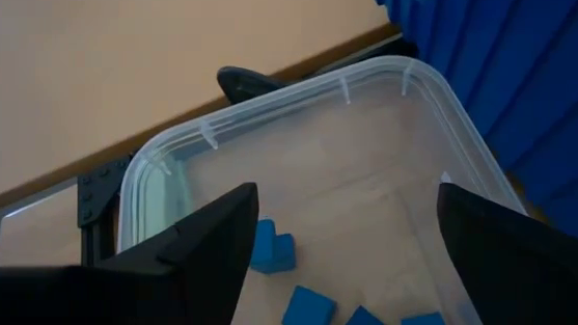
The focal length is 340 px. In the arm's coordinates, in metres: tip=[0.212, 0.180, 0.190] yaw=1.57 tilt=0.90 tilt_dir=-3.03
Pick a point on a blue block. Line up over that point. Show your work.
Blue block: at (311, 307)
Going straight down, the gripper lands at: (367, 285)
Gap right in the image: about -0.043 m
Gap up in the image: about -0.018 m
Image right, in the arm's axes = (cos(yaw), sin(yaw)) = (cos(1.57), sin(1.57)) = (0.001, 1.000)
Image up, in the arm's axes = (-sin(yaw), cos(yaw)) = (-1.000, 0.001)
Move = gap right * image right + gap up * image up = -0.043 * (0.001, 1.000) + (-0.018) * (-1.000, 0.001) = (0.018, -0.043) m
New position = tip + move = (0.212, 0.180) + (0.018, -0.043) = (0.230, 0.137) m
Distance to move = sqrt(0.018^2 + (-0.043)^2) = 0.047 m
Lined up to begin with (within 0.02 m)? 0.047 >= 0.02, so no
